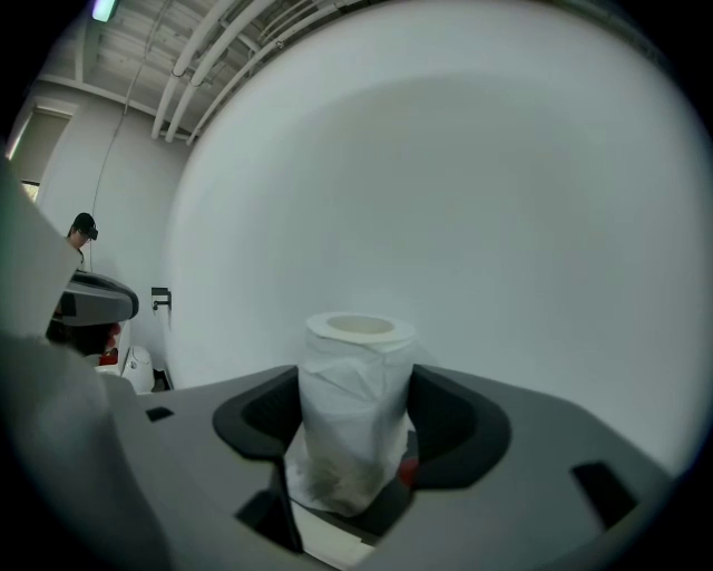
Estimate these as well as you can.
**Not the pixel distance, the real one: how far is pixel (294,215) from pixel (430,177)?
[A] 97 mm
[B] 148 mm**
[B]

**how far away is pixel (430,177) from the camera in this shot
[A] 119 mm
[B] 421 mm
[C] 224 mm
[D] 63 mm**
[A]

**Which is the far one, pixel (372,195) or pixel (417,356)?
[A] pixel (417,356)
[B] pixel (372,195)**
[B]

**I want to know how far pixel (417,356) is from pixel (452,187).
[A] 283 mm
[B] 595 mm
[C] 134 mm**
[C]

